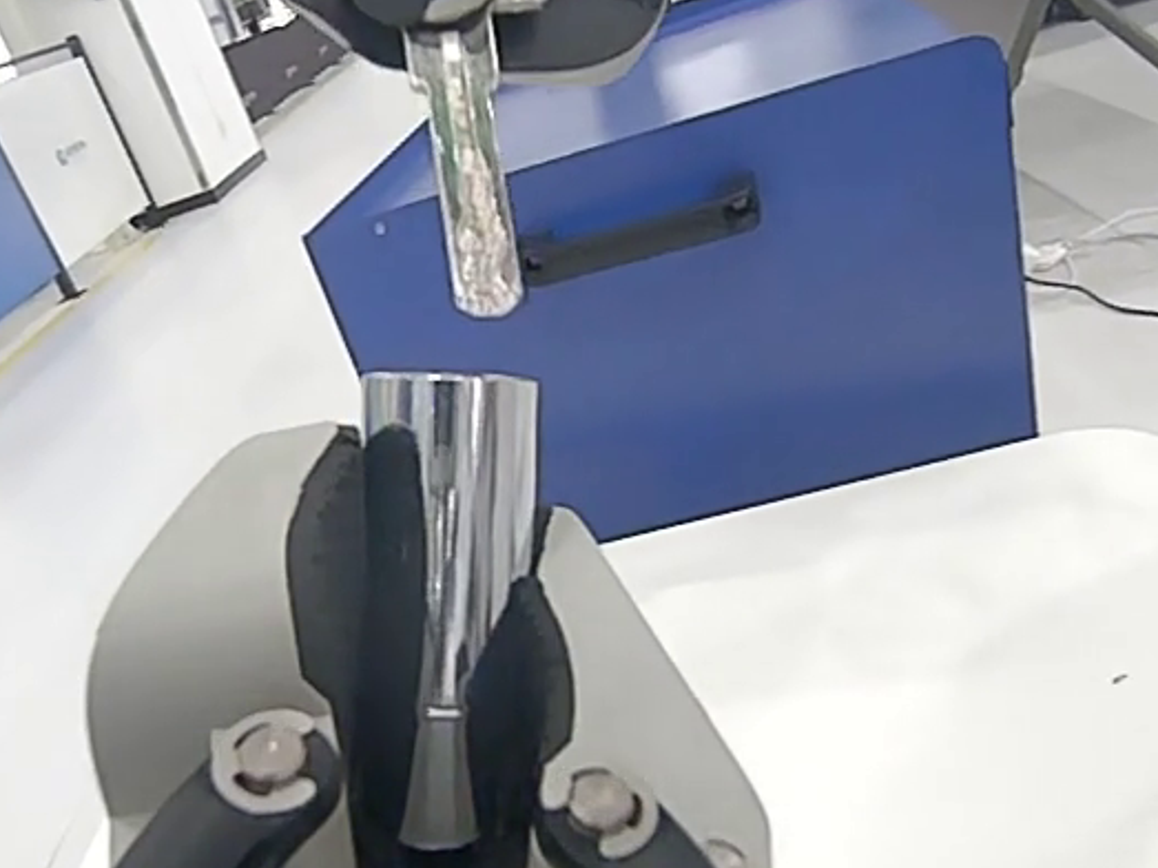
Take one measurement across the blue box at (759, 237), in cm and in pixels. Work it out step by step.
Physical size: about 40.0 cm
Edge pixels: (345, 341), (1013, 174)
Size in pixels = sqrt((1013 - 345)^2 + (341 - 174)^2) = 689 px
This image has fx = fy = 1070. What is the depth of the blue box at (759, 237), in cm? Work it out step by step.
Distance = focal length * physical size / size in pixels = 1070 * 40.0 / 689 = 62.1 cm
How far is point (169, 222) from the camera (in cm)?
628.8
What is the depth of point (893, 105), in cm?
55.4
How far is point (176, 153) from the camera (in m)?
6.10
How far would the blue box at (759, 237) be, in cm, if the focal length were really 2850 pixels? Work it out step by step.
Distance = focal length * physical size / size in pixels = 2850 * 40.0 / 689 = 165.5 cm
